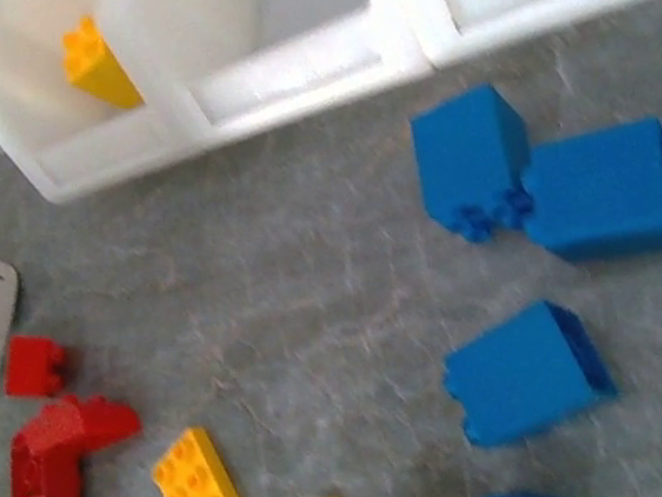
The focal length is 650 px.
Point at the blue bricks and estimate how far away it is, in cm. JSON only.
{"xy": [526, 379], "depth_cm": 19.3}
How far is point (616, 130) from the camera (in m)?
0.192
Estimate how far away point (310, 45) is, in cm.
24.8
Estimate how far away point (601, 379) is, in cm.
19.9
